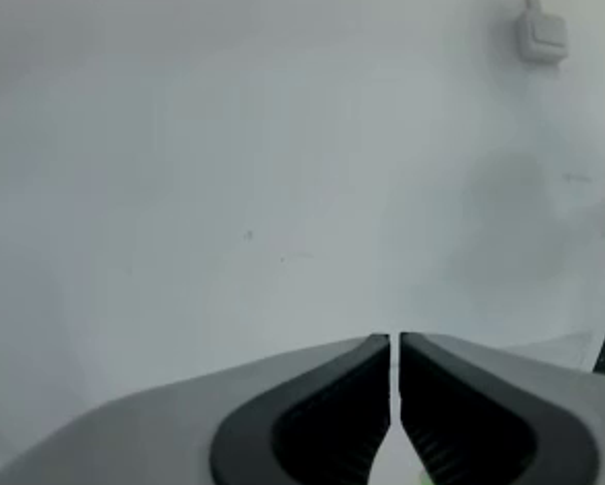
Okay, the spot at [478, 112] versus the spot at [219, 120]: which one's closer to the camera? Reply in plain English.
Answer: The spot at [478, 112], I think.
What is the distance between the camera and the spot at [211, 67]? Reply in plain English.
Answer: 51.7cm from the camera.
Would you say the spot at [234, 271] is behind the spot at [480, 230], depth-wise, from the camera's view? Reply YES or NO.
Answer: YES
Camera-to-spot at [546, 265] range? Reply in plain English.
Answer: About 45.0cm.
how far between the spot at [546, 265] and the spot at [277, 287]
Reply in plain English.
Answer: Just about 47.7cm.
Tell me the distance between the spot at [478, 112] and the spot at [480, 230]. Reply in plain English.
Answer: Roughly 20.8cm in a straight line.
What's the camera depth reading for the spot at [277, 287]? Reply in plain English.
Answer: It's roughly 54.3cm from the lens.
Kindly provide the distance between the spot at [211, 67] and the spot at [234, 271]. Reply in plain English.
Answer: They're about 36.0cm apart.
